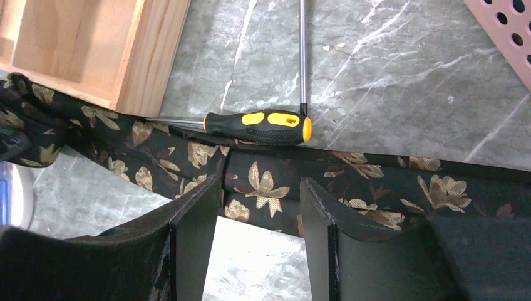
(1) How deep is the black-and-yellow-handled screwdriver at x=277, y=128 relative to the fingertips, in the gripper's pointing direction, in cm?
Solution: Along the tool axis, the black-and-yellow-handled screwdriver at x=277, y=128 sits beyond the tool tip by 5.2 cm.
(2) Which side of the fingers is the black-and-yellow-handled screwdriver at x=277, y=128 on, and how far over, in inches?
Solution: The arm's lateral step to align the jaws with the black-and-yellow-handled screwdriver at x=277, y=128 is 0.4 in right.
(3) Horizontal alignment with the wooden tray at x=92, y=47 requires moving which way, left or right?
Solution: Aligning the TCP with the wooden tray at x=92, y=47 requires a shift to the left.
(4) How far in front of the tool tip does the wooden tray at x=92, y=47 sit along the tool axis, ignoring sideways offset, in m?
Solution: Counting only the direction the gripper points, the wooden tray at x=92, y=47 is ahead of the jaw tips by 0.159 m.
